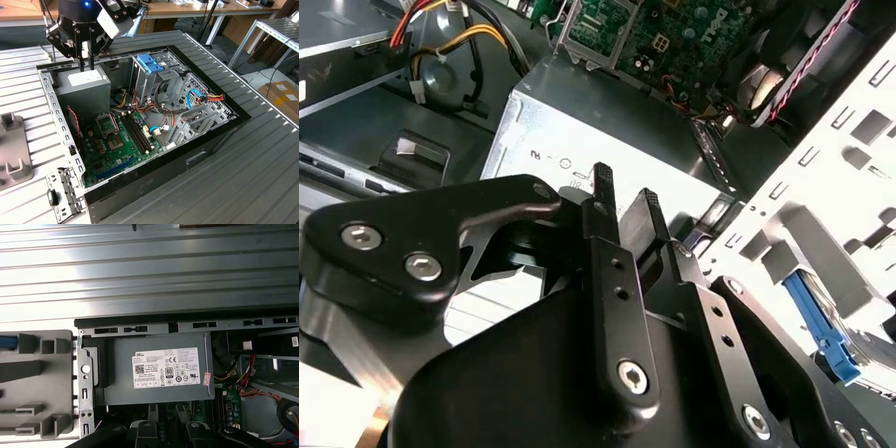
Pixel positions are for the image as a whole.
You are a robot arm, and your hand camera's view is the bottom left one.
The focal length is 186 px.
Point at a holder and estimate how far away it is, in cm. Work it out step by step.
Location: (37, 382)
Edge pixels: (37, 330), (37, 433)
Apparent span = 433 - 330 = 103 px
Physical span ≈ 19.9 cm
Distance from the camera = focal length · physical span / apparent span = 186 · 19.9 / 103 = 35.9 cm
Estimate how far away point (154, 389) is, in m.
0.215
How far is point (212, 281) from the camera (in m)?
0.379
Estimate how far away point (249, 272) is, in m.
0.379
